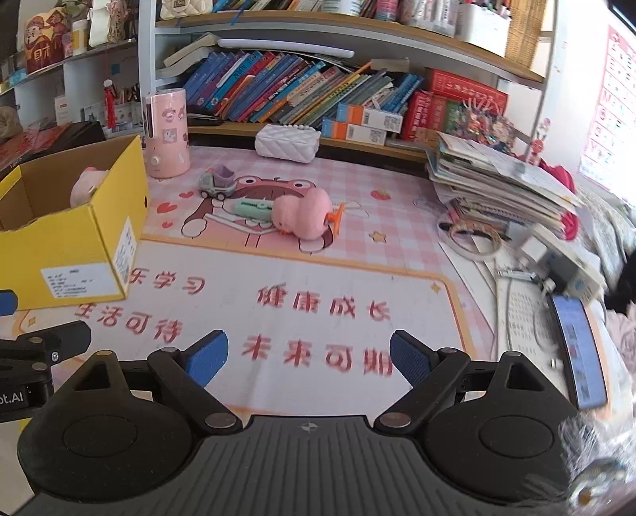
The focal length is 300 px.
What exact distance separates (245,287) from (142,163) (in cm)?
25.4

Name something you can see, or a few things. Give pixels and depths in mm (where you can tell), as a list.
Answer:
- small grey toy truck [217, 185]: 433 mm
- mint green clip [253, 208]: 405 mm
- yellow cardboard box [72, 254]: 217 mm
- power strip [586, 285]
- pink plush duck [304, 216]: 353 mm
- white quilted pouch [287, 143]: 549 mm

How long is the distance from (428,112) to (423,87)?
0.235 feet

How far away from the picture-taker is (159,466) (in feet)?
0.129

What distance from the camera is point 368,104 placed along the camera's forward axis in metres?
0.613

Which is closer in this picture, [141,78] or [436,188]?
[436,188]

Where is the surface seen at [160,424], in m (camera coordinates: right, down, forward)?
(-0.031, 0.034, 0.051)

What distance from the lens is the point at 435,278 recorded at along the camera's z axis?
0.350 metres

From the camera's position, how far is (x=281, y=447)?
0.158ft

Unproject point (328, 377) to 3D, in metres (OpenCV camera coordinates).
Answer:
(0.018, 0.096, 0.239)

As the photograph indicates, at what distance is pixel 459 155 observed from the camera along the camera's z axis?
16.08 inches

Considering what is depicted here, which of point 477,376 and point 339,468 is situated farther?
point 477,376

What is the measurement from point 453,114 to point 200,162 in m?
0.629

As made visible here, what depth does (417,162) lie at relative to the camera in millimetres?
615

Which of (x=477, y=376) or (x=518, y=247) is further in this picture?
(x=518, y=247)

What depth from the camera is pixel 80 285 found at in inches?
9.49

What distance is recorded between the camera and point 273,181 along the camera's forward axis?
0.511 metres

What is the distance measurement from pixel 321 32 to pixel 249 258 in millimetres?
650
